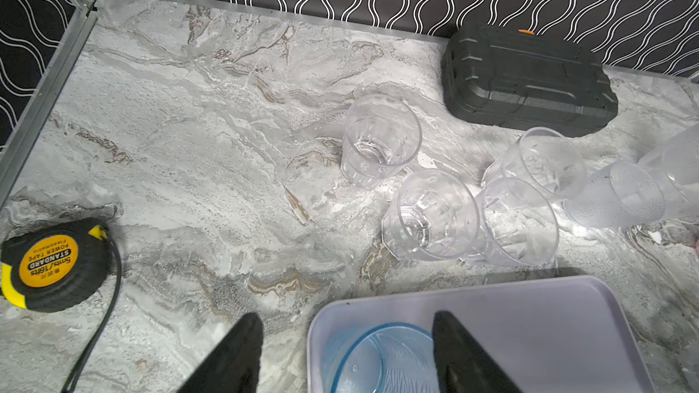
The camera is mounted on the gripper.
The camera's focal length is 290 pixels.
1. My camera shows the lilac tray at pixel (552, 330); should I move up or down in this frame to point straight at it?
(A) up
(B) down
(B)
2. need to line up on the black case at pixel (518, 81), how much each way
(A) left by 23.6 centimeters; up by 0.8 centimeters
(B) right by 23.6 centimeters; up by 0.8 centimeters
(B)
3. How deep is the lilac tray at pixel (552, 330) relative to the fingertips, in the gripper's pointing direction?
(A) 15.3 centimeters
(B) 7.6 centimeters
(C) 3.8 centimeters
(A)
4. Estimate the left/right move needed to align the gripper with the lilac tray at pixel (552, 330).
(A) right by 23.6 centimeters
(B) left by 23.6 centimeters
(A)
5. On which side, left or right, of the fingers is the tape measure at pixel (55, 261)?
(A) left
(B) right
(A)
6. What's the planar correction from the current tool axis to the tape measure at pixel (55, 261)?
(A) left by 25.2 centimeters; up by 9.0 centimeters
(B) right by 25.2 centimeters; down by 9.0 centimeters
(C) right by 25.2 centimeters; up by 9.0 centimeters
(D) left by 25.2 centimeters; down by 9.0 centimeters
(D)
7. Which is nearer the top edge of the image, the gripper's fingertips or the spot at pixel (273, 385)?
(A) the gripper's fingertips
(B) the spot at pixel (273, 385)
(A)
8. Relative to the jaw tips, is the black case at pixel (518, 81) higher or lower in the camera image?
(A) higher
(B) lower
(A)
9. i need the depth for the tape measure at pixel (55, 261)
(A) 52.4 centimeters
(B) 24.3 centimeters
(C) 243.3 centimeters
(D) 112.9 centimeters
(B)
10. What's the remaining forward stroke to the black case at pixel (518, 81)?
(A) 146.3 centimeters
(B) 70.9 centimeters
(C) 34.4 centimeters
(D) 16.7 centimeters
(C)
